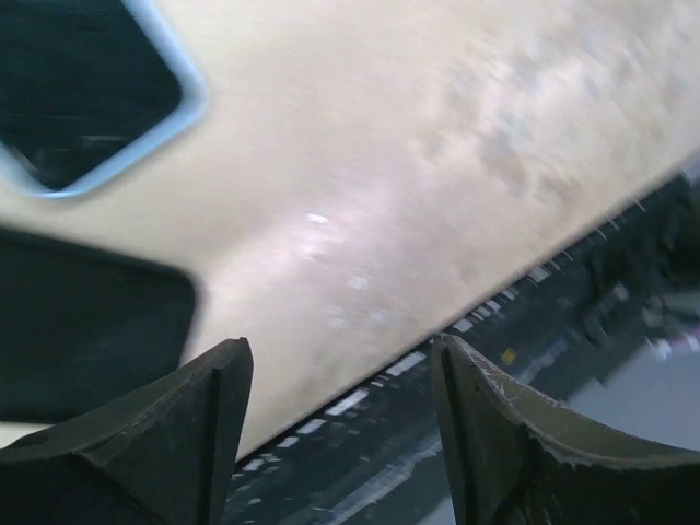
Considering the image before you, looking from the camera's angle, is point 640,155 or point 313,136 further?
point 640,155

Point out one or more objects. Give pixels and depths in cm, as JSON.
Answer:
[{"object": "phone", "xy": [50, 88], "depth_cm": 17.0}]

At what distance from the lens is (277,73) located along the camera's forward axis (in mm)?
216

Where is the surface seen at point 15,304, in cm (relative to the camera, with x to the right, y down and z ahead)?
(-13.0, 1.7, 18.7)

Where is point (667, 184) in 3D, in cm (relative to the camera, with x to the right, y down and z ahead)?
(25.7, -6.3, 36.8)

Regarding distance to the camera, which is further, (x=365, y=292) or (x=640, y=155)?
(x=640, y=155)

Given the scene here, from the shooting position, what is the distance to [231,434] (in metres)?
0.128

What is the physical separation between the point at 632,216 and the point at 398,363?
22.3 centimetres

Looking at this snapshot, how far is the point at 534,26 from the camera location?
10.91 inches

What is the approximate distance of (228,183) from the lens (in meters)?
0.216

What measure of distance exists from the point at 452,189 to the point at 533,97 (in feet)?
0.268

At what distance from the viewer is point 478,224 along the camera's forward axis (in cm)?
28.8

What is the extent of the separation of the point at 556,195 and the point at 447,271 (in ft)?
0.329

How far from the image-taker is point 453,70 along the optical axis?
25.8cm

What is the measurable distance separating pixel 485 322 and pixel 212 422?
22.5 cm

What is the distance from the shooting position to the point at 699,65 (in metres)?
0.358

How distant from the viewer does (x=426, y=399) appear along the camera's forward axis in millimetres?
291

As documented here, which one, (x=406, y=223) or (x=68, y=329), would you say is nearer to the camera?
(x=68, y=329)
